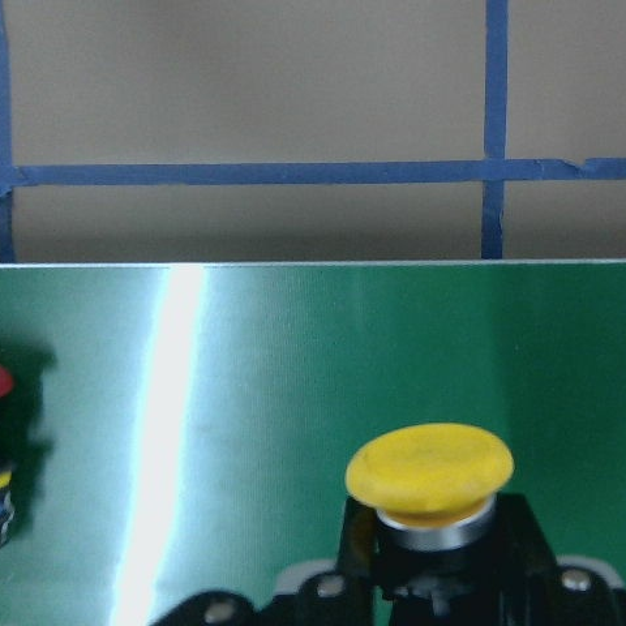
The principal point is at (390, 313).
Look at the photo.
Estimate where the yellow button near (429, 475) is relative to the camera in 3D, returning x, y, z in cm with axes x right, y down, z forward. (0.9, 3.8, 14.3)
